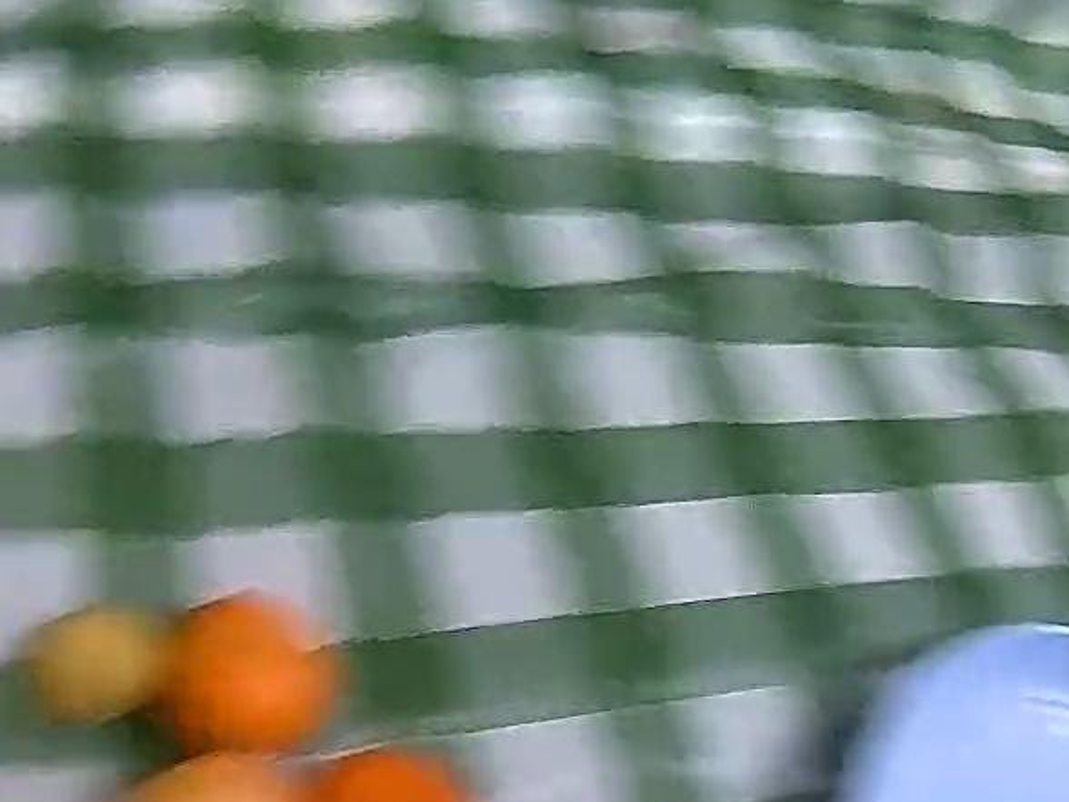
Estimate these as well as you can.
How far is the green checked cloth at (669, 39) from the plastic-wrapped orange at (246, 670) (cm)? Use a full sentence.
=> Measured point to point, the green checked cloth at (669, 39) and the plastic-wrapped orange at (246, 670) are 34.1cm apart.
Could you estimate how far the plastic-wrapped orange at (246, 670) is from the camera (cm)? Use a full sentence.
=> The camera is separated from the plastic-wrapped orange at (246, 670) by 29.5cm.
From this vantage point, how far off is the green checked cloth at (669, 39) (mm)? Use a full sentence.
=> The range from the camera to the green checked cloth at (669, 39) is 511mm.
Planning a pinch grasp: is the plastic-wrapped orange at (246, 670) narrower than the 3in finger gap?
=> yes
